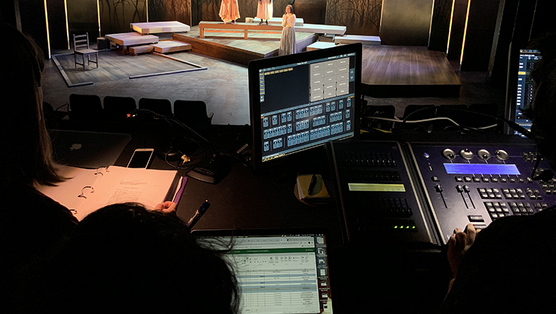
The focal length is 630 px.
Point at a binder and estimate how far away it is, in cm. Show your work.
Location: (114, 187)
Endpoints: (38, 190), (185, 183)
Size in pixels = √((185 − 38)² + (190 − 183)²) = 147 px
Physical size ≈ 40.8 cm
Distance = focal length × physical size / size in pixels = 630 × 40.8 / 147 = 174.9 cm
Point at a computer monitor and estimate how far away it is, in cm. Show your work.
Location: (303, 100)
Endpoints: (251, 149), (361, 48)
Size in pixels = √((361 − 251)² + (149 − 48)²) = 149 px
Physical size ≈ 43.3 cm
Distance = focal length × physical size / size in pixels = 630 × 43.3 / 149 = 183.1 cm
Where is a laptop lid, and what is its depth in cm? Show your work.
Location: (87, 148)
Endpoints: (52, 147), (124, 148)
Size in pixels = √((124 − 52)² + (148 − 147)²) = 72 px
Physical size ≈ 22.6 cm
Distance = focal length × physical size / size in pixels = 630 × 22.6 / 72 = 197.8 cm
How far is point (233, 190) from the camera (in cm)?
180.1
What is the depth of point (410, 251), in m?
1.55
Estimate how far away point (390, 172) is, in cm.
173.3
